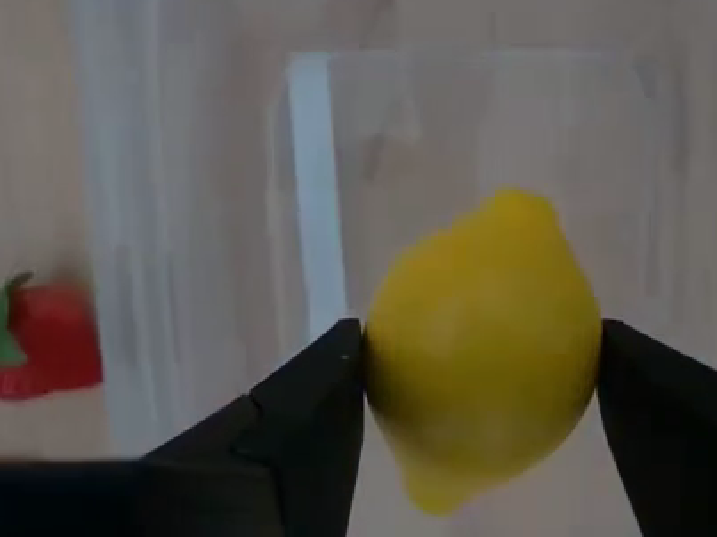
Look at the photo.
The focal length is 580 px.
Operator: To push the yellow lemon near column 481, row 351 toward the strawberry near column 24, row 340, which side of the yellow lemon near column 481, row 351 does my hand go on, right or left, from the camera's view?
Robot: right
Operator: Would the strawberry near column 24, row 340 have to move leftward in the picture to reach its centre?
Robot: no
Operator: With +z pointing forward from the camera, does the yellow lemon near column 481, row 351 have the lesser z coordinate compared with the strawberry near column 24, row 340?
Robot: yes
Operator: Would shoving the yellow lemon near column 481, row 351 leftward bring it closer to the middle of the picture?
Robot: yes
